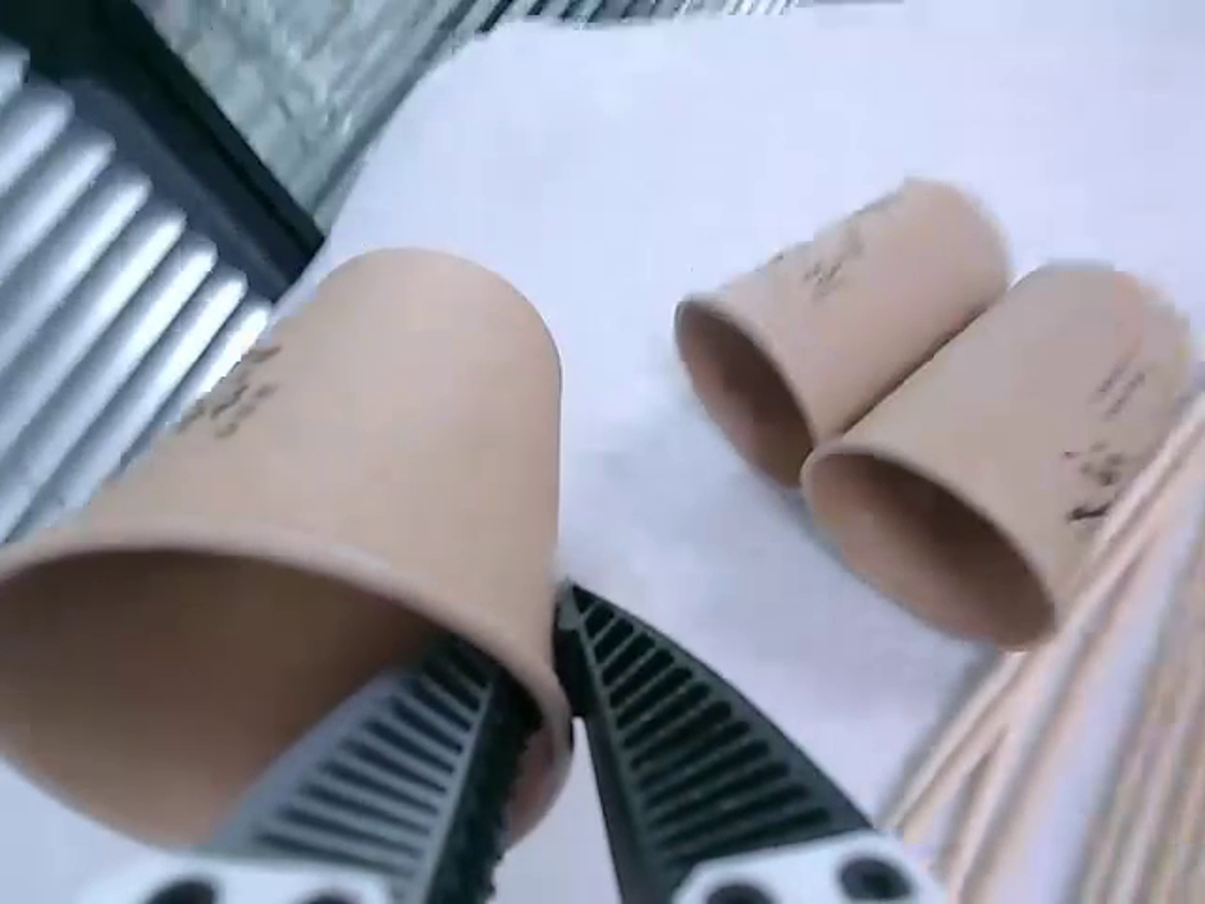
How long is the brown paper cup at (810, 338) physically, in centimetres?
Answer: Roughly 8.8 centimeters
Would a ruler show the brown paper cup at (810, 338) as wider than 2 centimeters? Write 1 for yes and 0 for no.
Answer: 1
